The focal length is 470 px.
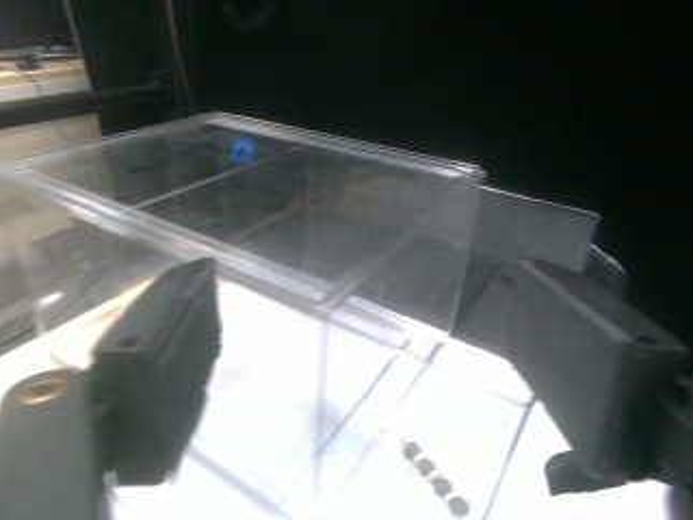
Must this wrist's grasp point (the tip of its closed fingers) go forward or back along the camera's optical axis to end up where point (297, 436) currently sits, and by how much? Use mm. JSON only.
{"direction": "forward", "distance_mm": 51}

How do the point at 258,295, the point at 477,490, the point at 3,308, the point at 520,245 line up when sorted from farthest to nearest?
the point at 3,308, the point at 477,490, the point at 520,245, the point at 258,295

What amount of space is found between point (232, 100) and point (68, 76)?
1.657ft

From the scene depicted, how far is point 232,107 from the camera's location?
138.5cm

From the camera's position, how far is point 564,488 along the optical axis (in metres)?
0.26

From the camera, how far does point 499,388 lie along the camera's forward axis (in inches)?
16.50

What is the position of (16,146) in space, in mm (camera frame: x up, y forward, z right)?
(330, 1299, -960)

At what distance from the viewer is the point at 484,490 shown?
332 millimetres

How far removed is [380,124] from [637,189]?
1.904ft

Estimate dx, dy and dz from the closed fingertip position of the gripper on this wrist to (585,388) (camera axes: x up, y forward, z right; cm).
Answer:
(-1.5, -3.1, 3.8)

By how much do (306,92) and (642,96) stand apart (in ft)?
2.49

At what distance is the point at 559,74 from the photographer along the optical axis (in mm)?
958

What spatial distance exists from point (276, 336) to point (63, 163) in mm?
153

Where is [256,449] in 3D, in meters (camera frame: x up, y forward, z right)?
(-0.076, 0.187, -0.037)

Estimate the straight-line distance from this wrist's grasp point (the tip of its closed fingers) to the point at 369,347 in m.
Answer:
0.06

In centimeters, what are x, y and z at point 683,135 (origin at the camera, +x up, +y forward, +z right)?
(23.1, 90.4, 62.2)

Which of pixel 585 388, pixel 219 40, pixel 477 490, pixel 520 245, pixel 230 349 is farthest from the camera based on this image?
pixel 219 40

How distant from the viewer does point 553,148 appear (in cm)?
101.7

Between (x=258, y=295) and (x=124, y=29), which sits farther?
(x=124, y=29)

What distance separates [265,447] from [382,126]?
1.09m

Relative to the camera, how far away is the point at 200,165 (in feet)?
0.77

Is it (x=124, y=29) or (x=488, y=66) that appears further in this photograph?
(x=124, y=29)

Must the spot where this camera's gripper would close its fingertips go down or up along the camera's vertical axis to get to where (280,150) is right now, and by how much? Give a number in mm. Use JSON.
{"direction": "up", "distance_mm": 69}

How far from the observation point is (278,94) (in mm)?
1300

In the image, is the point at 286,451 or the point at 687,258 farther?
the point at 687,258

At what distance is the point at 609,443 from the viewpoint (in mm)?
79

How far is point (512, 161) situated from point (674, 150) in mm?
292
